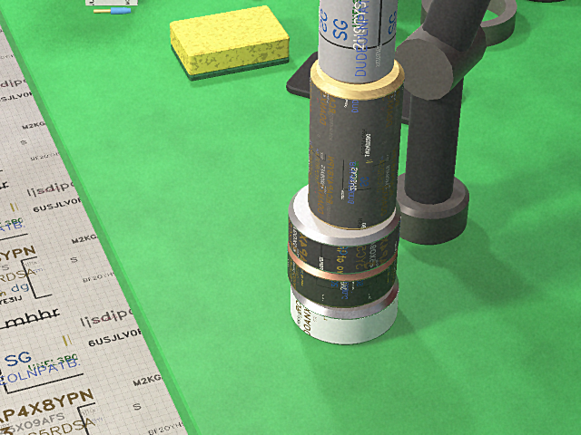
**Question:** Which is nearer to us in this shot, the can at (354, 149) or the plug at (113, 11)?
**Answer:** the can

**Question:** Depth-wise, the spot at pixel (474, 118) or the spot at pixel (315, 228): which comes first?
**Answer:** the spot at pixel (315, 228)

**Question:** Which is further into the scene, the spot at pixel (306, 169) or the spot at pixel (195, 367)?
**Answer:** the spot at pixel (306, 169)

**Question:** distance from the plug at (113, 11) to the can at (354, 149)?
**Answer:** 0.57 m

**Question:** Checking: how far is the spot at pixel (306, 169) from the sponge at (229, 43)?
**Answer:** 0.19 m

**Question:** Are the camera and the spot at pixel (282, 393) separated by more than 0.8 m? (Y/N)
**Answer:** Y

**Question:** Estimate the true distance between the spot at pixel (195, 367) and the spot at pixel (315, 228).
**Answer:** 0.14 m

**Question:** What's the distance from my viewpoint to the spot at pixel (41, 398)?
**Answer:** 2.06 m

